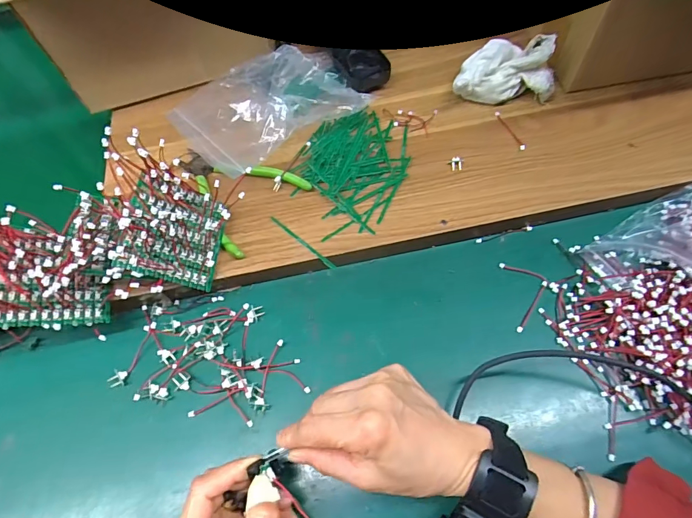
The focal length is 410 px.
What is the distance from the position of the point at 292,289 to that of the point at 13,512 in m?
0.284

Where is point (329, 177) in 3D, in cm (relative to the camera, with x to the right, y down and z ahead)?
(-1.6, -8.3, 42.1)

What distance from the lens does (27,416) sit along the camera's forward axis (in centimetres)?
36.3

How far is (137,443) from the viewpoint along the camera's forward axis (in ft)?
1.139

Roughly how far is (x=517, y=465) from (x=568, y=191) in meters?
0.267

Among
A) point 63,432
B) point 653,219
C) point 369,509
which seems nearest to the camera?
point 369,509

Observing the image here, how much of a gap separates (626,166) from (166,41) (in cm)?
51.6

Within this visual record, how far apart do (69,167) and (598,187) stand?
2.069 ft

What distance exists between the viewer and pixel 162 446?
0.345 meters

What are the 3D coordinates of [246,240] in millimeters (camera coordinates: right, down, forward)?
(-96, -18, 401)

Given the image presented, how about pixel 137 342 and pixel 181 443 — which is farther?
pixel 137 342

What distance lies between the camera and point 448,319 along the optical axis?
38.2 centimetres

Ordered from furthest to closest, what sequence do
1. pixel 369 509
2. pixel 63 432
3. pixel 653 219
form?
pixel 653 219, pixel 63 432, pixel 369 509

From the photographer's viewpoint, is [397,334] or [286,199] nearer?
[397,334]

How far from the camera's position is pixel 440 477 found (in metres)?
0.255

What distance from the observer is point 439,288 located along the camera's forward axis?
0.396 metres

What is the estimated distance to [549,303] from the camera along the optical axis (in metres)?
0.382

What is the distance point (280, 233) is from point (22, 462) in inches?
11.44

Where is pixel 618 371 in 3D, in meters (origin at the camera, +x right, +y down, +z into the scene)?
(0.229, 0.094, 0.347)

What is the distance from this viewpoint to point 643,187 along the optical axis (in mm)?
412

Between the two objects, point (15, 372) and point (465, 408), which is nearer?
point (465, 408)

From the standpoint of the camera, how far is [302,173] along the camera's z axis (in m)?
0.427

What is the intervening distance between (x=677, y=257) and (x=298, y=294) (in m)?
0.344
